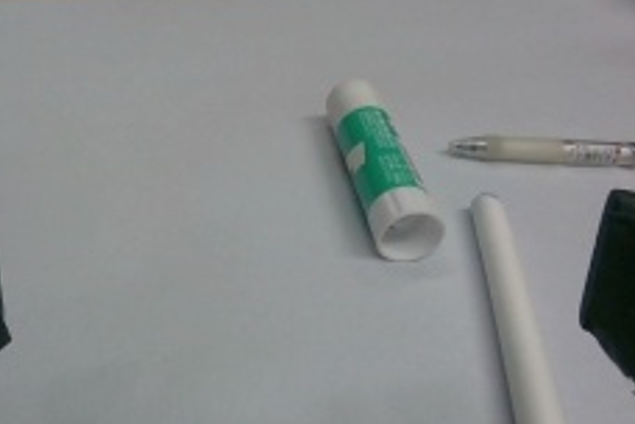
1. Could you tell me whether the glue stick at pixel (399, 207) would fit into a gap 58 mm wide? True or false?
true
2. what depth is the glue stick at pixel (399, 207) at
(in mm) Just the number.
215
